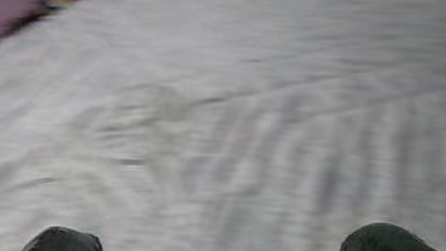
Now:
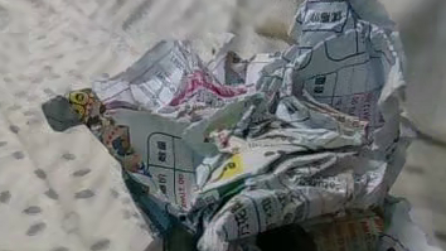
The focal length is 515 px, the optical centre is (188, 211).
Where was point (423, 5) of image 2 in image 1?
out of view
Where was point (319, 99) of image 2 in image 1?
out of view
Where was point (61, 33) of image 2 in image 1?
[171, 244]
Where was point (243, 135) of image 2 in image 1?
out of view
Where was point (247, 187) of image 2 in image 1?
out of view
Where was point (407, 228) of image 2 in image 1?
out of view
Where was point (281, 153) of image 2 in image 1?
out of view
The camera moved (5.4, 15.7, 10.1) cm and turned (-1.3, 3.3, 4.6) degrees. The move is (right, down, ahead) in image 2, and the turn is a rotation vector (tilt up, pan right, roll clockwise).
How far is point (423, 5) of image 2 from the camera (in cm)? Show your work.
Same point in image 1: out of view, so can't triangulate
Estimated depth ≈ 22.0 cm
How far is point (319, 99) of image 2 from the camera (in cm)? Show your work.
Same point in image 1: out of view, so can't triangulate
Estimated depth ≈ 10.4 cm
